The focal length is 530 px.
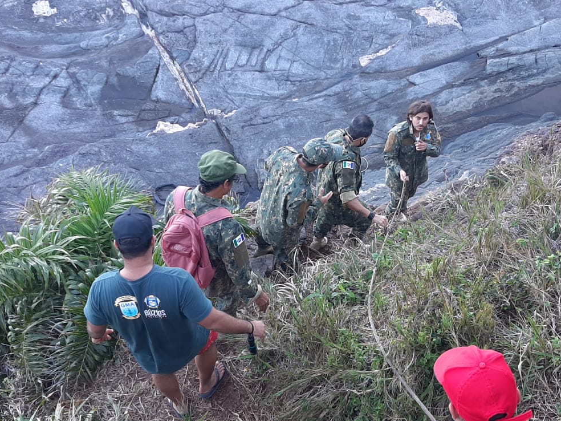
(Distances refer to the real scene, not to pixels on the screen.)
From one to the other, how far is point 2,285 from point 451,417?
2924 mm

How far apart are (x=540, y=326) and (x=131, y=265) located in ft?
7.05

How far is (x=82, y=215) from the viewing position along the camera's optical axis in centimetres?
408

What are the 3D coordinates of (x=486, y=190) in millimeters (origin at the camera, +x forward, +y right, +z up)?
(4321, 1739, 167)

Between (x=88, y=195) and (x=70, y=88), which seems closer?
(x=88, y=195)

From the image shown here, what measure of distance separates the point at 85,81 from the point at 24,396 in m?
5.07

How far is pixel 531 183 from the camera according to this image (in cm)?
381

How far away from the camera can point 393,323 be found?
3.04 meters

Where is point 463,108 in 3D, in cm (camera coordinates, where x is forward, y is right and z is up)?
(684, 244, 136)

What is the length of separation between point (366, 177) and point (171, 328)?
422 cm

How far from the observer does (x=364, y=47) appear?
25.6ft

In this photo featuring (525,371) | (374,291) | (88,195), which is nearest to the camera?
(525,371)

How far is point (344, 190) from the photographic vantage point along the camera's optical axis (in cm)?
436

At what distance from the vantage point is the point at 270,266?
449cm

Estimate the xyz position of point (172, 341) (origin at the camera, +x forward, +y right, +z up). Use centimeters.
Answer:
(265, -52, -64)

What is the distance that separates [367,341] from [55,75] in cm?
626

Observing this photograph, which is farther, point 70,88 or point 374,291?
point 70,88

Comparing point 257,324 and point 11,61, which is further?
point 11,61

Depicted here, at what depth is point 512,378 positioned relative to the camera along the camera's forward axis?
1956mm

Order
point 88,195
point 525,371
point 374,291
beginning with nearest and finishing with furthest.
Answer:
point 525,371 → point 374,291 → point 88,195

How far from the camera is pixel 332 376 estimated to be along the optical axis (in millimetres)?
3026

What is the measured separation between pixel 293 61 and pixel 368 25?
1385mm

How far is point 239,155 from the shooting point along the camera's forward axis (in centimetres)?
659
